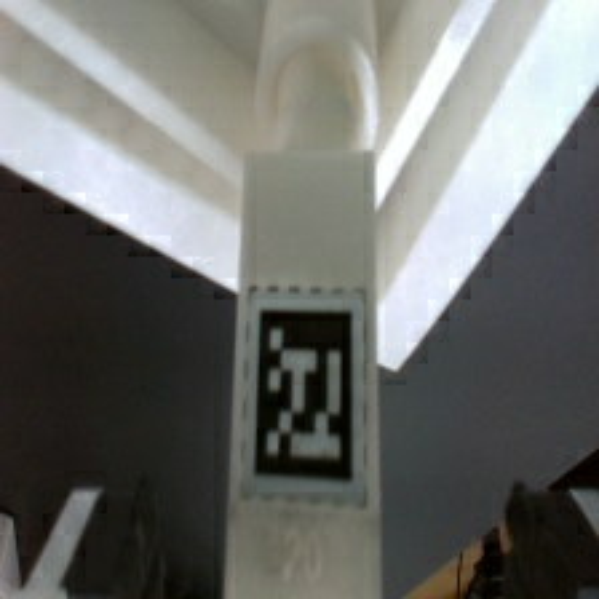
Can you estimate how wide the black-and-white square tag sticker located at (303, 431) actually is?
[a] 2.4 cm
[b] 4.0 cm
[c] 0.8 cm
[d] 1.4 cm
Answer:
a
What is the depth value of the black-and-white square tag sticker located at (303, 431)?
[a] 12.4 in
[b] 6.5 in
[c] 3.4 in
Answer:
c
